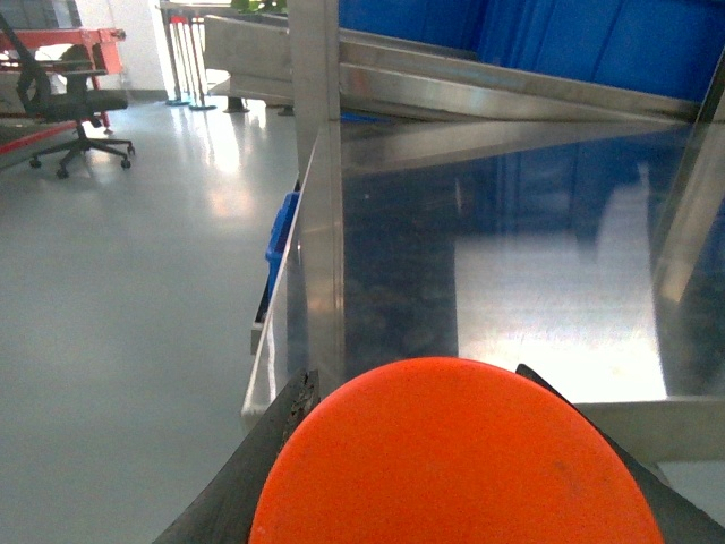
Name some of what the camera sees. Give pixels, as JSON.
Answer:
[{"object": "office chair", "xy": [74, 112]}, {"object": "smooth grey floor", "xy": [125, 285]}]

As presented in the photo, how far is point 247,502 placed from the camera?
0.063 m

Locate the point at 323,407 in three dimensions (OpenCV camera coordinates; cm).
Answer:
(-0.7, 1.8, 6.6)

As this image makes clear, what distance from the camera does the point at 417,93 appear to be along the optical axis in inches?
26.49

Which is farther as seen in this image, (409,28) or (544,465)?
(409,28)

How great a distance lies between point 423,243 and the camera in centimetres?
36.1

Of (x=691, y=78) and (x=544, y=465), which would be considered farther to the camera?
(x=691, y=78)

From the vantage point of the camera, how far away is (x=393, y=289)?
295 mm

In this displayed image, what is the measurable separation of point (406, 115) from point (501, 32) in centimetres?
33.9

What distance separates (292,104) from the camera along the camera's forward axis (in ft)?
2.301

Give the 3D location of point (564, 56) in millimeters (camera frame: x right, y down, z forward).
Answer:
(315, -366, 738)

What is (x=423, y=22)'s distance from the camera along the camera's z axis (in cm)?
112.2

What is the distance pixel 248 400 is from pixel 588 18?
2.584 ft

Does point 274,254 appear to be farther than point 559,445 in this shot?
Yes

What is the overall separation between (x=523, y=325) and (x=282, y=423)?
0.682ft

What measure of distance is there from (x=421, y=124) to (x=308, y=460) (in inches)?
27.28

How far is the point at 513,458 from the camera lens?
6.1cm

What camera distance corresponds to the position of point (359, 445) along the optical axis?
0.061m
